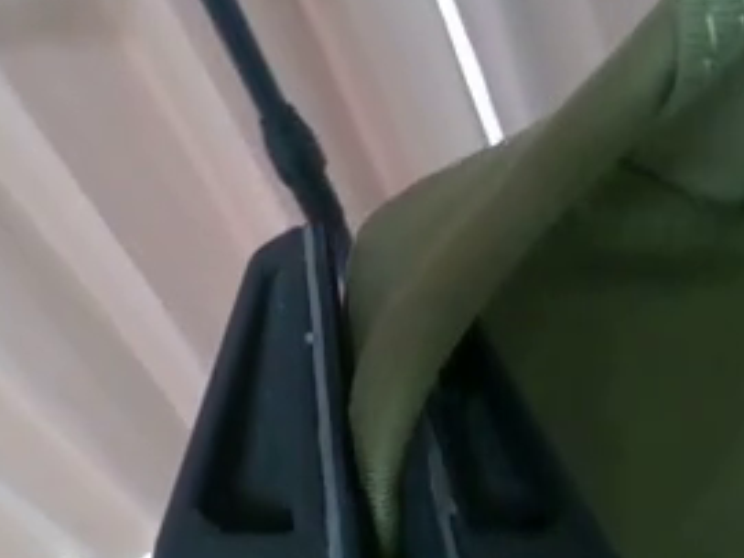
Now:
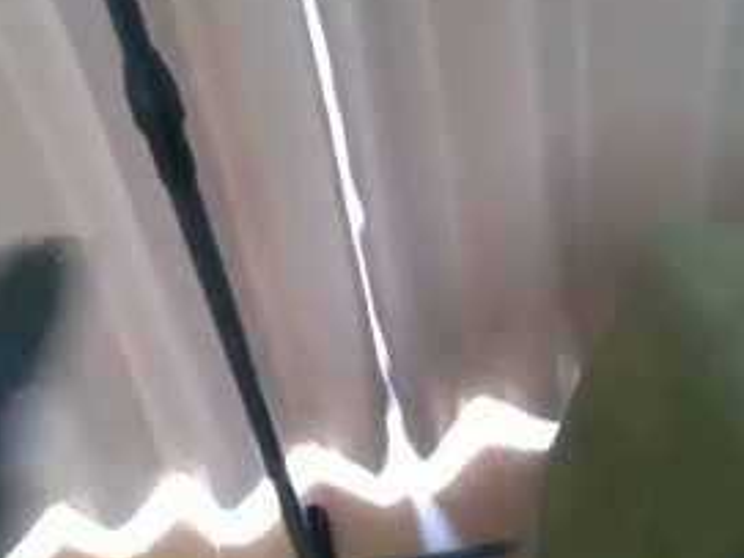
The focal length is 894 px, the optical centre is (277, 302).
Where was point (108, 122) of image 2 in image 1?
[267, 158]
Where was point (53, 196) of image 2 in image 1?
[226, 233]
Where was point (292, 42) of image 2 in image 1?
[439, 59]
